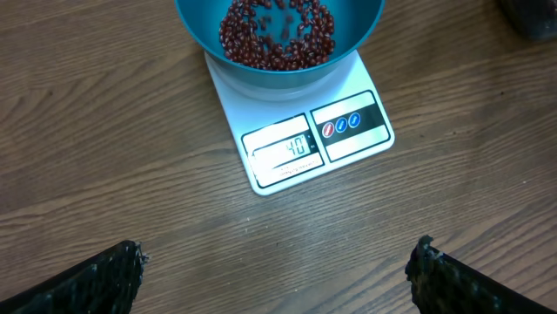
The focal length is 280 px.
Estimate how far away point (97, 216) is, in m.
0.277
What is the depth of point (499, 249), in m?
0.275
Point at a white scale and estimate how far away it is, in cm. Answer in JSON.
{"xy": [308, 129], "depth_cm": 28.0}
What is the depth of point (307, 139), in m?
0.279
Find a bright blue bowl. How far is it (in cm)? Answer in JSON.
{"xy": [357, 13], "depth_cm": 25.3}
